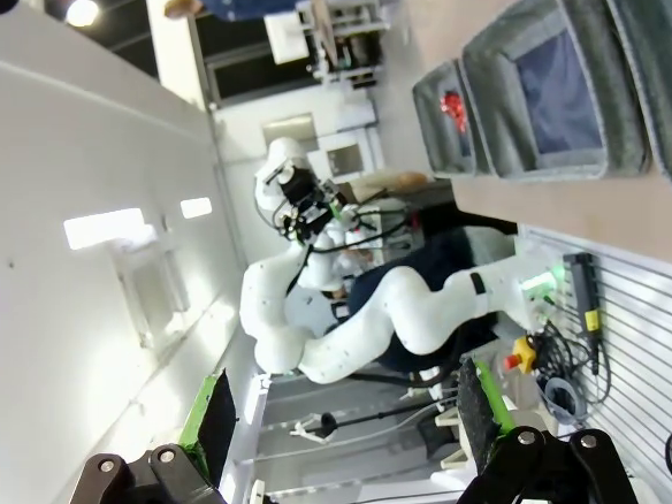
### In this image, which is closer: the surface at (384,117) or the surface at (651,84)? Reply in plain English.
The surface at (651,84).

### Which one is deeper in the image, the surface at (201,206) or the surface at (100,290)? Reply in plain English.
The surface at (201,206) is further.

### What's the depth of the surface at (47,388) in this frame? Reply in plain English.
The surface at (47,388) sits about 1.63 m away.

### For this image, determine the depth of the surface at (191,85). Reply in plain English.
The depth is 5.84 m.

